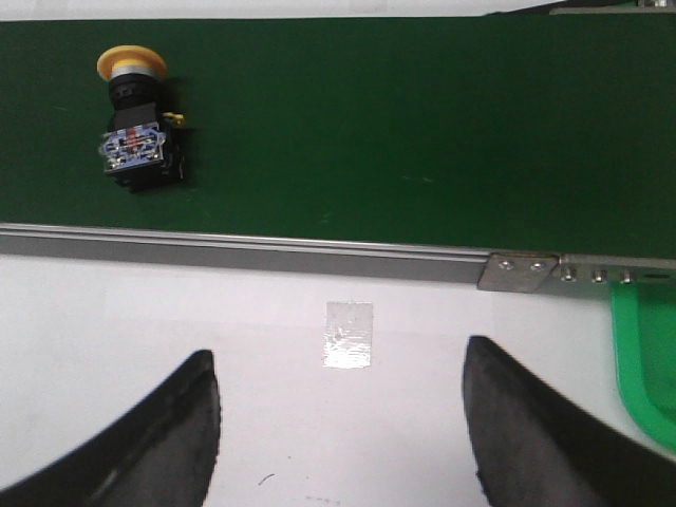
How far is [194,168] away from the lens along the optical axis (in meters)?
0.30

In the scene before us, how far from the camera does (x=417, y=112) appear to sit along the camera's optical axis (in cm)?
29.9

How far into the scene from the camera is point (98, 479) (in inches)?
2.67

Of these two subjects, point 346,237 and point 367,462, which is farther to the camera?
point 367,462

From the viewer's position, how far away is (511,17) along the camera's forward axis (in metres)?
0.31

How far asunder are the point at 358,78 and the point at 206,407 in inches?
9.83

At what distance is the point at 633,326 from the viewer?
288mm

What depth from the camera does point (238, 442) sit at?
1.051ft

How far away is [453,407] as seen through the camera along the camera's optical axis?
12.35 inches

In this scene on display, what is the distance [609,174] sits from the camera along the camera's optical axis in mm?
274

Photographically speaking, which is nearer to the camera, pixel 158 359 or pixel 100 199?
pixel 100 199

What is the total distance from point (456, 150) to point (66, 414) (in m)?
0.29

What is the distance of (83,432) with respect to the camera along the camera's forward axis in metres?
0.33

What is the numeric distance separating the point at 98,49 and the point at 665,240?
13.76 inches

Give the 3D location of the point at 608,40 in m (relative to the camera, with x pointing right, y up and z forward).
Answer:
(0.157, 0.115, 0.300)

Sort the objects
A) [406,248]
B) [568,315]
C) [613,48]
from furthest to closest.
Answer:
[568,315], [613,48], [406,248]

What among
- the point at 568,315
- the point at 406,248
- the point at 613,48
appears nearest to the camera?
the point at 406,248

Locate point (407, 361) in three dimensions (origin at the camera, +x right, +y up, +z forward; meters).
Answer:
(0.045, -0.075, 0.325)

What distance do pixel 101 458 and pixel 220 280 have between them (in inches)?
11.28

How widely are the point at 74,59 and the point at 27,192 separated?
9.4 centimetres

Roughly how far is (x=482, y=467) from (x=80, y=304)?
0.33 m

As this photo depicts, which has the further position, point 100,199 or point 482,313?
point 482,313

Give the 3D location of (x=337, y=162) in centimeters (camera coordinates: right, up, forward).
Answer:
(0.2, 4.5, 29.5)
